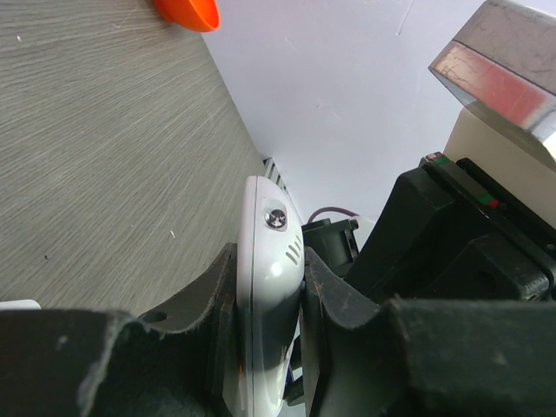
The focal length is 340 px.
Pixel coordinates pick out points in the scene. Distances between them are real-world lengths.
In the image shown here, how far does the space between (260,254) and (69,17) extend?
1.059 feet

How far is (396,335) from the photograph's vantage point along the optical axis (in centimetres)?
3.7

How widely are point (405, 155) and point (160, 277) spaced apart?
56.0 cm

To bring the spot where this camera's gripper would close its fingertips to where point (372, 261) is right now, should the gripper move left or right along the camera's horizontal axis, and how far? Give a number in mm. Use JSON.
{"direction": "right", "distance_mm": 45}

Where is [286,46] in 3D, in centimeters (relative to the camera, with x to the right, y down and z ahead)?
(1.3, -28.7, 59.5)

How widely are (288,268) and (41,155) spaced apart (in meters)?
0.221

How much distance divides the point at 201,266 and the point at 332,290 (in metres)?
0.300

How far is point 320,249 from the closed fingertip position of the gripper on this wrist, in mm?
261

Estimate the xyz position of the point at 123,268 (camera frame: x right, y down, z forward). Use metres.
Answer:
(-0.123, 0.046, 0.269)

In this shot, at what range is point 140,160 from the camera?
325 mm

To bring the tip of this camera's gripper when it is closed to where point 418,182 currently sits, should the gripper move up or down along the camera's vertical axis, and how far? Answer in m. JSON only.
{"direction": "up", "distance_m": 0.029}

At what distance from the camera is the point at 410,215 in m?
0.133

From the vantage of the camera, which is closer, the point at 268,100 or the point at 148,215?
the point at 148,215

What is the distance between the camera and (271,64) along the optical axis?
61.3 centimetres

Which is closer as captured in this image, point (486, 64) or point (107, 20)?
point (486, 64)

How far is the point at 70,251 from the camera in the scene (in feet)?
0.753

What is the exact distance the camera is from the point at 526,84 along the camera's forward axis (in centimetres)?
8.1

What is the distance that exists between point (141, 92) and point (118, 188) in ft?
0.419

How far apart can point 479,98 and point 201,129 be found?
1.363 ft

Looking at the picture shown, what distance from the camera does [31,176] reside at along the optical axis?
8.60 inches

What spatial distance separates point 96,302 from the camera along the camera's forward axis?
0.777 feet

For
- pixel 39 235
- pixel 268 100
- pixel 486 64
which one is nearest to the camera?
pixel 486 64

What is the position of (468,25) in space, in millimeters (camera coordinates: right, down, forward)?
(52, -51, 93)

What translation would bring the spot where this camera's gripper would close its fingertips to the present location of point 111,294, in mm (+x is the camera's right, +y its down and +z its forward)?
(-120, 44, 101)

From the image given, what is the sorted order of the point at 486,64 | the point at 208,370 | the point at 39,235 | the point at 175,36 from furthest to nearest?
the point at 175,36 → the point at 39,235 → the point at 486,64 → the point at 208,370

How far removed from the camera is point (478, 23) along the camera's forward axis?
9.1 cm

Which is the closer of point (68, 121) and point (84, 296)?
point (84, 296)
